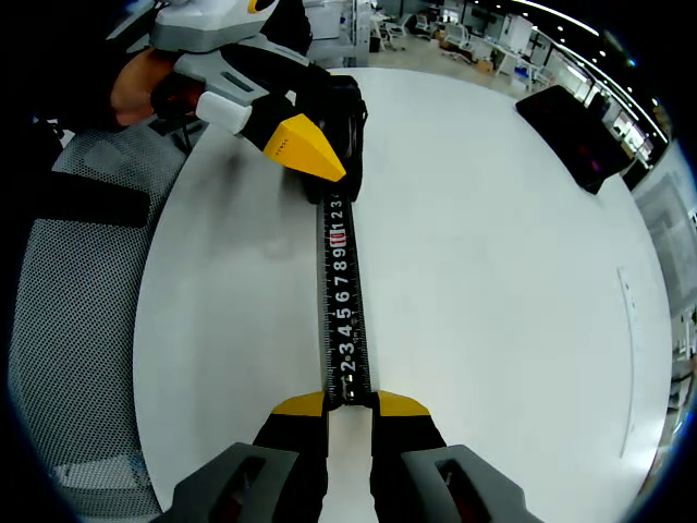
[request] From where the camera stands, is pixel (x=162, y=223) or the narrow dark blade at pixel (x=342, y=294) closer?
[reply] narrow dark blade at pixel (x=342, y=294)
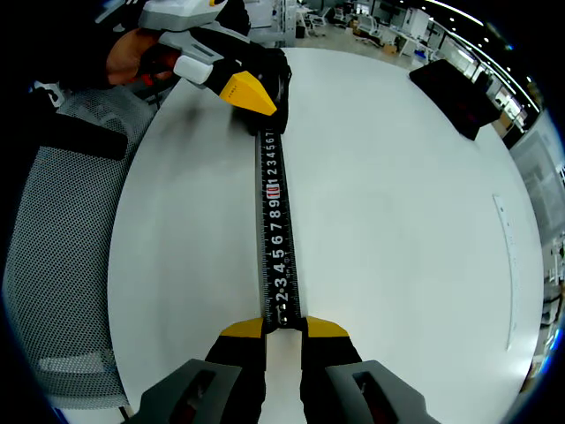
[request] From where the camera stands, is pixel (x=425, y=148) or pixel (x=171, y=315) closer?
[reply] pixel (x=171, y=315)
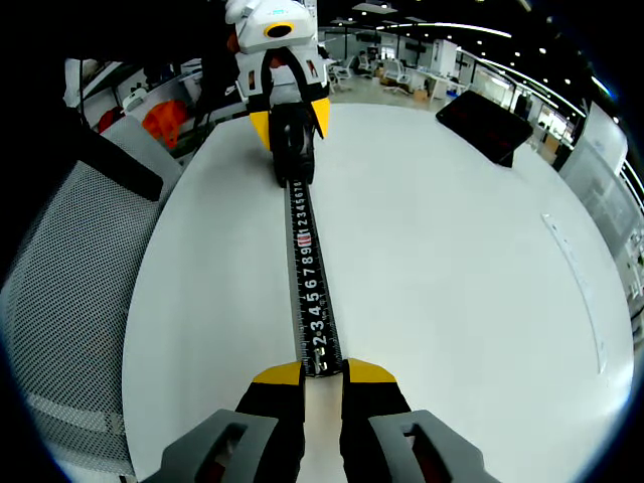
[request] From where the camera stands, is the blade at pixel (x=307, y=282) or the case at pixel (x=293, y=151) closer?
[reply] blade
